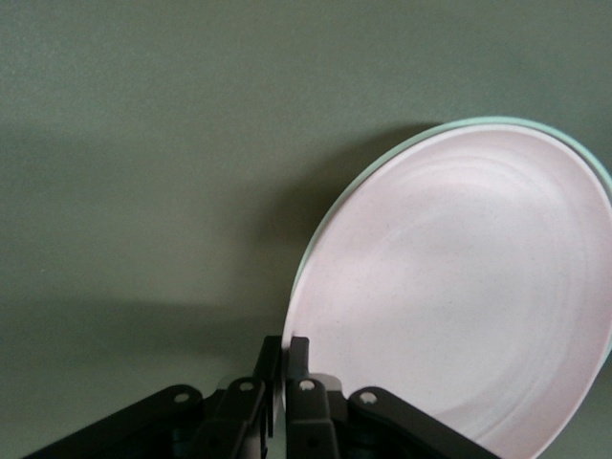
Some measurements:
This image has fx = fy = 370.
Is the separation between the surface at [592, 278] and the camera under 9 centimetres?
No.
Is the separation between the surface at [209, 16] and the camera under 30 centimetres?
Yes.
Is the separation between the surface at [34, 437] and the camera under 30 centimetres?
Yes.
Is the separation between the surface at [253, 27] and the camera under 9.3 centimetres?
No.
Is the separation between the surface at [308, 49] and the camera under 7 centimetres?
No.
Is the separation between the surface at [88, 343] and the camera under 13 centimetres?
No.
